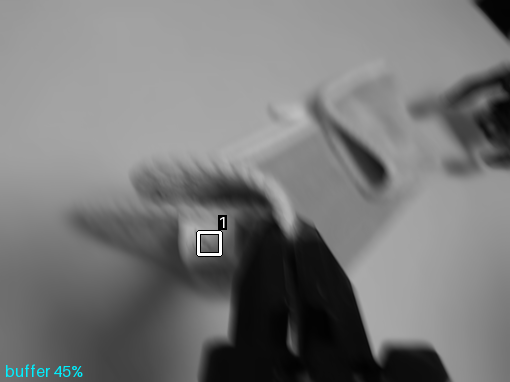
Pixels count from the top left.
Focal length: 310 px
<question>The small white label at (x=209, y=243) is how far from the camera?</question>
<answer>12.6 centimeters.</answer>
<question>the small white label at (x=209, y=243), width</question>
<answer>2.2 centimeters.</answer>
